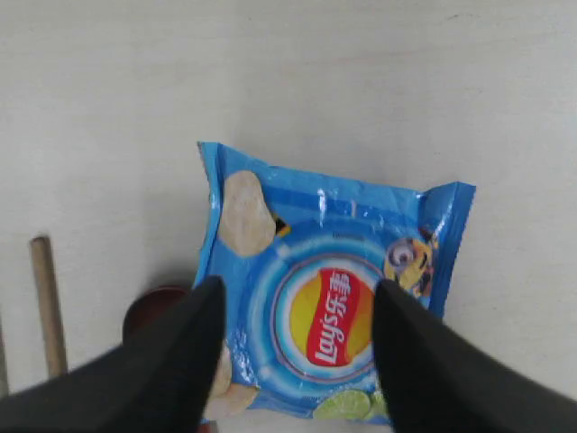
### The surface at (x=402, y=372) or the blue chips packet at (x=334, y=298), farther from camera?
the blue chips packet at (x=334, y=298)

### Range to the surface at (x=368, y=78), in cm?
22.4 centimeters

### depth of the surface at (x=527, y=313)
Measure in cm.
25.7 centimeters

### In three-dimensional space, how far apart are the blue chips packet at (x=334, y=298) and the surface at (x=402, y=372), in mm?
87 millimeters

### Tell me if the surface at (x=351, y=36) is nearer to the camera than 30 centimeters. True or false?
true

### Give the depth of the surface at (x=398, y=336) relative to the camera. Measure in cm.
10.2 centimeters

